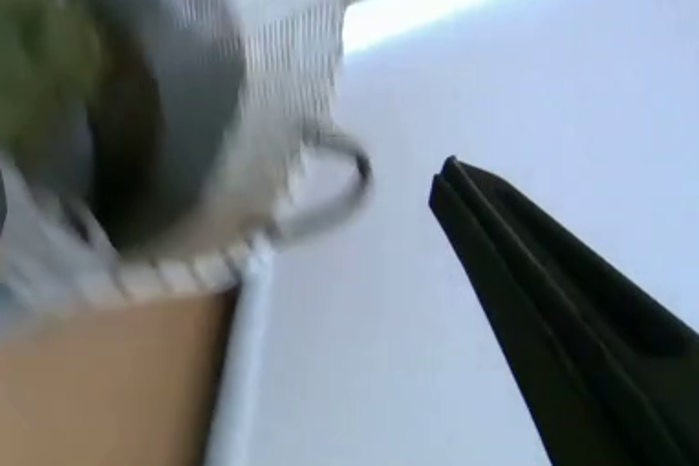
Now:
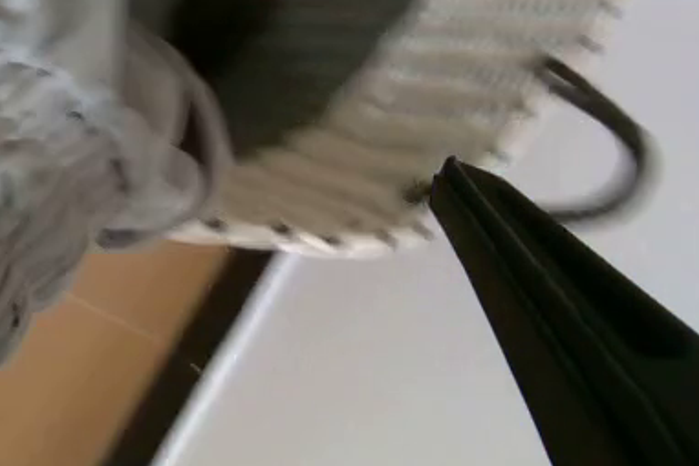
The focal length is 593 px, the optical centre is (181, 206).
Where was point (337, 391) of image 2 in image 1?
[315, 419]
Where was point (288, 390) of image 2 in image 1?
[279, 435]
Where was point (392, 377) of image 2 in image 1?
[349, 390]
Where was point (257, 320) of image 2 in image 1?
[237, 389]
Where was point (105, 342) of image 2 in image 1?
[119, 449]
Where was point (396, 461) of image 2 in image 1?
[374, 455]
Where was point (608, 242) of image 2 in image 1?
hidden
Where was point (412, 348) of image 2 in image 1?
[355, 361]
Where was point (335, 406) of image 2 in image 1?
[317, 432]
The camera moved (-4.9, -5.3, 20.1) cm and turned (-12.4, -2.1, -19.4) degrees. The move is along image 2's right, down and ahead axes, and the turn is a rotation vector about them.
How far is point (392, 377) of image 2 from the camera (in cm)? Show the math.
In image 1: (349, 390)
Lens distortion: small
Without the rotation = (349, 390) rotated by (12.4, 2.1, 19.4) degrees = (316, 306)
Parallax in x = 316 - 392 = -76 px
Pixels from centre = 316 - 181 = 135 px
Depth = (focal length × move right - pixels from centre × move ahead) / parallax = (593 × (-4.9) - 135 × 20.1) / (-76) = (-2905.7 - 2713.5) / (-76) = -5619.2 / (-76) = 73.9 cm
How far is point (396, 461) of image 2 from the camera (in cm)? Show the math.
In image 1: (374, 455)
Lens distortion: small
Without the rotation = (374, 455) rotated by (12.4, 2.1, 19.4) degrees = (315, 367)
Parallax in y = 367 - 461 = -94 px
Pixels from centre = 367 - 206 = 161 px
Depth = (focal length × move down - pixels from centre × move ahead) / parallax = (593 × (-5.3) - 161 × 20.1) / (-94) = (-3142.9 - 3236.1) / (-94) = -6379 / (-94) = 67.9 cm
